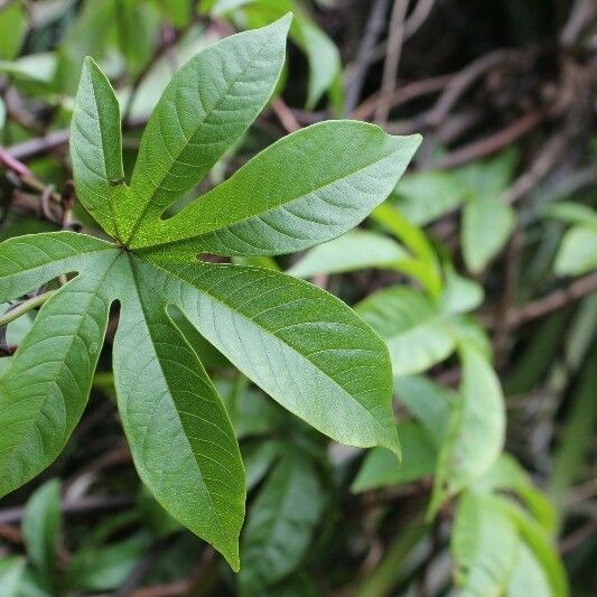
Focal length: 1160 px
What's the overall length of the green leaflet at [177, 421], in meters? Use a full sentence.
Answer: In real life, the green leaflet at [177, 421] is about 0.094 m long.
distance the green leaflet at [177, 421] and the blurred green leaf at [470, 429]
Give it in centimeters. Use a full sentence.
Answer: Measured in 3D, the distance from the green leaflet at [177, 421] to the blurred green leaf at [470, 429] is 17.8 cm.
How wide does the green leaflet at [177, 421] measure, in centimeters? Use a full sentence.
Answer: The breadth of the green leaflet at [177, 421] is about 2.9 cm.
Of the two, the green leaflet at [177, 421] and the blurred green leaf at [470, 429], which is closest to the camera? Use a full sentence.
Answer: Out of the green leaflet at [177, 421] and the blurred green leaf at [470, 429], closest to the camera is the green leaflet.
